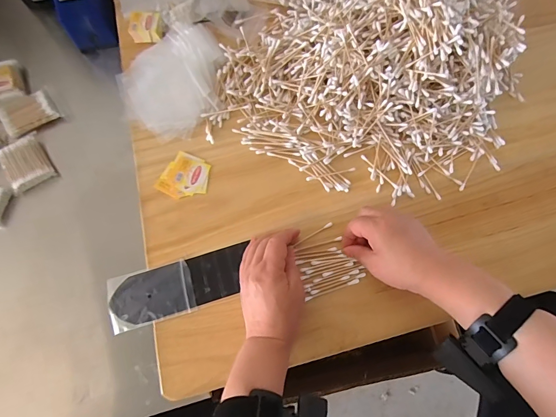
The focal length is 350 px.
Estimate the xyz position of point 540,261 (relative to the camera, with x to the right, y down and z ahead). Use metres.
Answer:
(0.346, 0.070, 0.435)

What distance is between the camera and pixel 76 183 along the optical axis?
558 millimetres

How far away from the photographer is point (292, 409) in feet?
1.106

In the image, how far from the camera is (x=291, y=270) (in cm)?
40.4

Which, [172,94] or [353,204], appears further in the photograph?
[172,94]

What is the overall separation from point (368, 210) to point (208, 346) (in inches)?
9.79

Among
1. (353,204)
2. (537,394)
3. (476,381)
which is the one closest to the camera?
(537,394)

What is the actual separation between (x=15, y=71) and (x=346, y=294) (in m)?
0.630

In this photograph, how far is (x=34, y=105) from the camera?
572mm

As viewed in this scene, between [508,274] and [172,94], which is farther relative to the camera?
[172,94]

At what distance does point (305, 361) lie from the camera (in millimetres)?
404

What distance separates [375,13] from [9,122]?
565mm

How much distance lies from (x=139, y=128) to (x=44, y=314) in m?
0.279

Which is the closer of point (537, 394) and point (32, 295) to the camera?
point (537, 394)

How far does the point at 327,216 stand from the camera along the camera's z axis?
0.461 m

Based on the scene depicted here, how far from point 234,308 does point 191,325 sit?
5.3 centimetres

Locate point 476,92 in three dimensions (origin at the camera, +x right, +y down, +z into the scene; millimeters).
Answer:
(265, -155, 447)

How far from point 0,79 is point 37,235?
26.4 centimetres

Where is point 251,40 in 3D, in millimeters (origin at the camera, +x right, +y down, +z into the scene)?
(-40, -267, 560)

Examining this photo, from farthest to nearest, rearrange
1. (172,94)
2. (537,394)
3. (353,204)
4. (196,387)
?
(172,94), (353,204), (196,387), (537,394)

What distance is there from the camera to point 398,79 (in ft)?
1.484

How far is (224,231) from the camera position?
1.523 ft

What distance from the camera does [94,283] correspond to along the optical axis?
50.1cm
